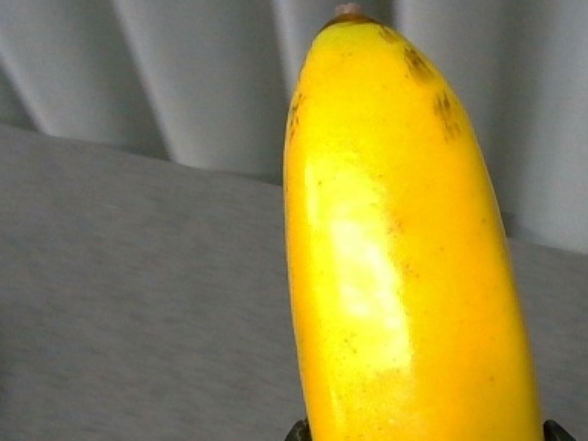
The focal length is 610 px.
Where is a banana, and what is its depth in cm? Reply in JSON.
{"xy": [417, 374], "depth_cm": 7.7}
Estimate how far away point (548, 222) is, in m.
0.42
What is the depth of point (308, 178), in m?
0.09
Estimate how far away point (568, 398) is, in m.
0.33
